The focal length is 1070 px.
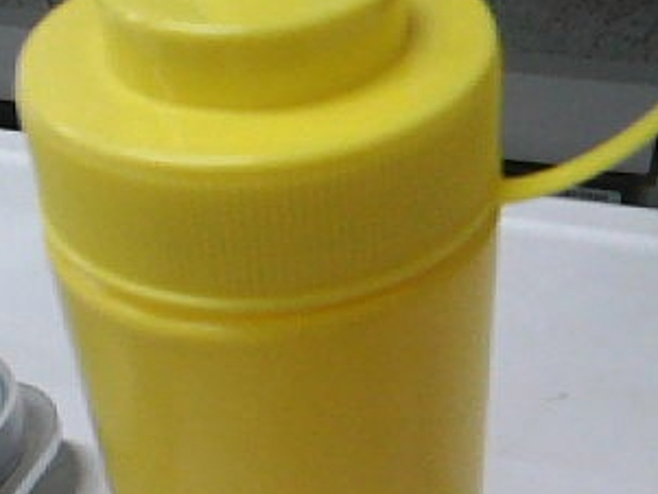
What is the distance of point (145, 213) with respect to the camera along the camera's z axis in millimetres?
117

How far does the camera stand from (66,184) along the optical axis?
4.87 inches

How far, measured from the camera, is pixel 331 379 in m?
0.129

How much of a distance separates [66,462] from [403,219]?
20.4cm

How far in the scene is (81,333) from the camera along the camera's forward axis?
138 mm

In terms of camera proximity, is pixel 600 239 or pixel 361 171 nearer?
pixel 361 171

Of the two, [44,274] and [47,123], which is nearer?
[47,123]

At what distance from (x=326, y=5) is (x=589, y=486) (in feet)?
0.653

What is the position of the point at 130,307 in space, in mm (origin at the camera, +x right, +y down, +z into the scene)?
(-24, 7, 127)

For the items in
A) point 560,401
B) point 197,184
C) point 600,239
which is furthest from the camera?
point 600,239

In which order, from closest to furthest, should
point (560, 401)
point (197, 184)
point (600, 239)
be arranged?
point (197, 184) < point (560, 401) < point (600, 239)

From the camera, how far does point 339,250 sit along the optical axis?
11.9 cm

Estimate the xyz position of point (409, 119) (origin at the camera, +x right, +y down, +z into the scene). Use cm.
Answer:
(0.9, -1.4, 11.8)

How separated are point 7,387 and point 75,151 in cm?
16.8

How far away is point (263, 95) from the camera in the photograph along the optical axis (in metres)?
0.117

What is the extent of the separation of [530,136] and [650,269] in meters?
0.071

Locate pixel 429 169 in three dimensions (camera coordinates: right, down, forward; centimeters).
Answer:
(1.1, -0.9, 12.0)

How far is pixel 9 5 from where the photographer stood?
41.4 centimetres

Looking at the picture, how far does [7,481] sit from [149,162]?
0.586 ft

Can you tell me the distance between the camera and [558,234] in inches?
14.66

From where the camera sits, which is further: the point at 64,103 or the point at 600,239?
the point at 600,239

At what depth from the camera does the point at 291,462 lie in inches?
5.34

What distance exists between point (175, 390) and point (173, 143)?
0.107 ft
